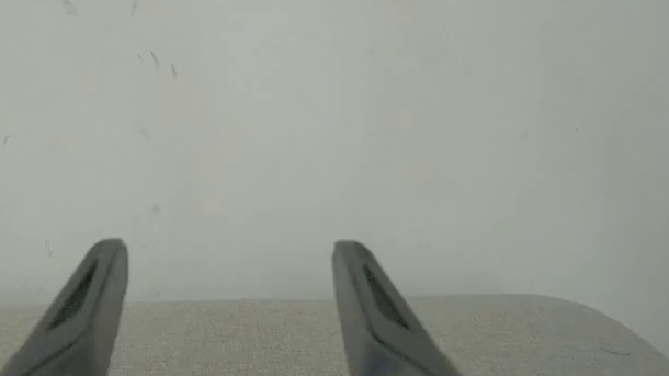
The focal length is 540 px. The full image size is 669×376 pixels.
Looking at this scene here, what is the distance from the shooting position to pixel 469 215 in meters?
0.650

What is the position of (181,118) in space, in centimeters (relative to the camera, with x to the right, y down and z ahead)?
(-15.7, -7.1, 54.1)

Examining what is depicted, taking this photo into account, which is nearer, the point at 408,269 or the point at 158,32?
the point at 158,32

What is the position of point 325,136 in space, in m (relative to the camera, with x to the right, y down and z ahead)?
(-0.012, -0.054, 0.580)

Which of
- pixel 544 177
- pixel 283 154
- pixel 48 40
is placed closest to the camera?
pixel 48 40

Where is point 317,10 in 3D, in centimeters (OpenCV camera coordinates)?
(-1.8, -17.1, 53.0)

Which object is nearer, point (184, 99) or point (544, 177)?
point (184, 99)

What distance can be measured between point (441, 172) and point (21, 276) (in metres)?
0.486

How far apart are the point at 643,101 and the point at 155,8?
1.692 ft

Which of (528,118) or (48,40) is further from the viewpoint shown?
(528,118)

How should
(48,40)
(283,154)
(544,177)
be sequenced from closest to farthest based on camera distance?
(48,40) < (283,154) < (544,177)

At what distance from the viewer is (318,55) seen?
547mm

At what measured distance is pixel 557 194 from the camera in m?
0.661

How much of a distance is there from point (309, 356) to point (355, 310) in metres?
0.338

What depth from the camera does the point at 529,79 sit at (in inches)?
23.64

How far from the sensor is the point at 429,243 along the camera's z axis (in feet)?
2.146

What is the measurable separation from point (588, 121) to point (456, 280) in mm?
224

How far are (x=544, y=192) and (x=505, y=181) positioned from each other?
0.163 feet

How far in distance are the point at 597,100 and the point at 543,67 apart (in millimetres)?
74

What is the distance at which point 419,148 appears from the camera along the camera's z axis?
1.990 feet

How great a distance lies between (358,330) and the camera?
89 mm

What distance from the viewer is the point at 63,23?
1.588 feet

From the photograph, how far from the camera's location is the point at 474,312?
0.512 metres
